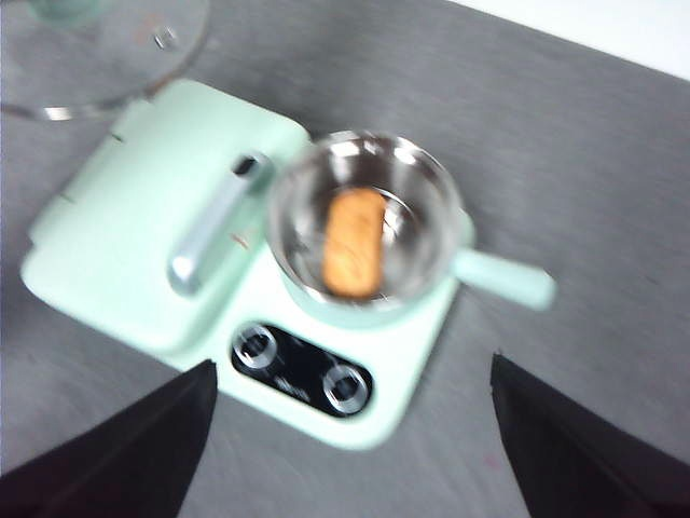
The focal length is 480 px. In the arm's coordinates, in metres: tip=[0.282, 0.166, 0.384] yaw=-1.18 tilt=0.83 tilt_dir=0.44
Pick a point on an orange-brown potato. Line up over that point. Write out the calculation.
Orange-brown potato: at (353, 243)
Spot straight below the gripper: (370, 462)
Error right in the image ≈ -0.011 m
Error up in the image ≈ 0.148 m
Image right, in the arm's axes = (cos(yaw), sin(yaw)) = (cos(-1.18), sin(-1.18)) = (0.381, -0.925)
Image up, in the arm's axes = (-sin(yaw), cos(yaw)) = (0.925, 0.381)
Move = error right × image right + error up × image up = -0.011 × (0.381, -0.925) + 0.148 × (0.925, 0.381) = (0.133, 0.067) m
New position = tip + move = (0.282, 0.166) + (0.133, 0.067) = (0.415, 0.233) m
Length of the move = √(0.133² + 0.067²) = 0.149 m
Already lined up (within 0.02 m)? 0.149 ≥ 0.02, so no
